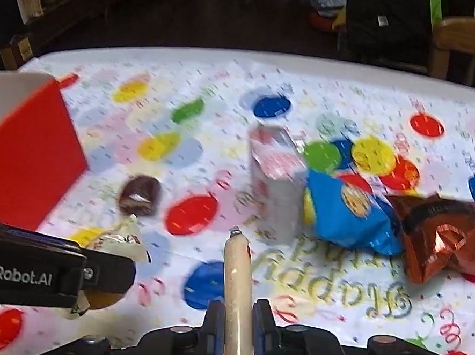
Operator: If this photo were flipped top-to-bottom, which side of the small brown candy near <141, 194> would the packet near <353, 218> be on: left or right?
[a] right
[b] left
Robot: a
Operator: Want the packet near <353, 218> farther from the image centre? Push it from which side, right or left?
[a] left
[b] right
Robot: a
Operator: Should a planner that only sees the left half of the picture be able to grasp the red snack bag near <454, 235>?
[a] yes
[b] no
Robot: b
Operator: To protect a centred gripper from the small brown candy near <141, 194>, on which side should a bumper pad go, right or left?
[a] left
[b] right
Robot: a
